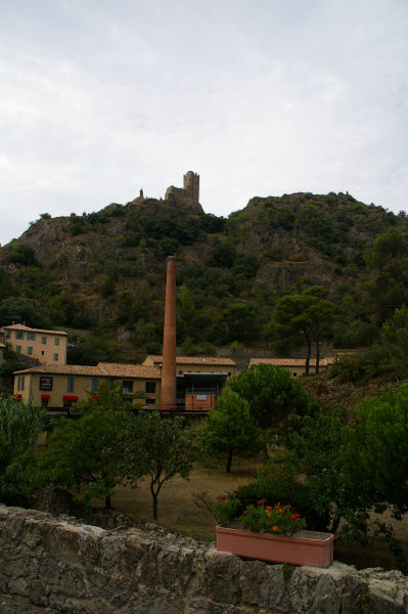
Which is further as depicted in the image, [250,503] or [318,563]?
[250,503]

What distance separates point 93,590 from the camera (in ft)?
47.1

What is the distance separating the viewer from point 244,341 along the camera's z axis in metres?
70.6

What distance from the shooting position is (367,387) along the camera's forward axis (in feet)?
111

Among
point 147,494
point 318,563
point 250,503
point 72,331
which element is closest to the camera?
point 318,563

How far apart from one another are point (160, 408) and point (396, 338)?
61.5ft

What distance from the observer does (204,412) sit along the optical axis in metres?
40.1

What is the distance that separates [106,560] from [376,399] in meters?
9.18

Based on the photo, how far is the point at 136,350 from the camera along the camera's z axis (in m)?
64.8

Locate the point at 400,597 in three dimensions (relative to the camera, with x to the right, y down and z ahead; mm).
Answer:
(4150, 6128, 10688)

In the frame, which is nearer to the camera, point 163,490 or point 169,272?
point 163,490

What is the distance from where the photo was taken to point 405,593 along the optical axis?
10734mm

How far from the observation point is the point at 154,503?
19375 millimetres

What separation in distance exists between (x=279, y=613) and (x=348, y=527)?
11.4 feet

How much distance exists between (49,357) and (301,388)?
1190 inches

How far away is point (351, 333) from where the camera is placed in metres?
60.8

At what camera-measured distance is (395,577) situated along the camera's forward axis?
11.4 metres

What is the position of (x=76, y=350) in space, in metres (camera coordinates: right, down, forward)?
(-14.01, 4.76, 55.41)

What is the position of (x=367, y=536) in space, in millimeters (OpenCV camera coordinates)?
(4965, 6967, 15344)

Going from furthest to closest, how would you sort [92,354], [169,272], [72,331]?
[72,331], [92,354], [169,272]

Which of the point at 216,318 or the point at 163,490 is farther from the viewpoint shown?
the point at 216,318

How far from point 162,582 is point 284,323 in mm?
40849

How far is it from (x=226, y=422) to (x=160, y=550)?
12314 mm
